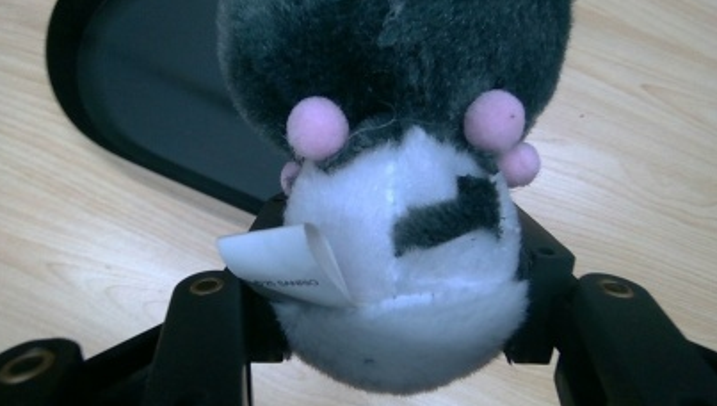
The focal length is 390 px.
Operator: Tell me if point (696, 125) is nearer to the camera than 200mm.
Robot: no
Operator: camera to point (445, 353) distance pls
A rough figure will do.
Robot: 62mm
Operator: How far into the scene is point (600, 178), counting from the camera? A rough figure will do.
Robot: 286mm
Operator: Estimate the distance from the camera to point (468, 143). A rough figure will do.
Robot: 63mm
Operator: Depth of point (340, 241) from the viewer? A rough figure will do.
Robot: 60mm
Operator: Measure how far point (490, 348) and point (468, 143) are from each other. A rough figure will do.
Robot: 35mm
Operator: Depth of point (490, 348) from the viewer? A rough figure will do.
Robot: 66mm
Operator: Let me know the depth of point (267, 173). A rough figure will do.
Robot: 280mm
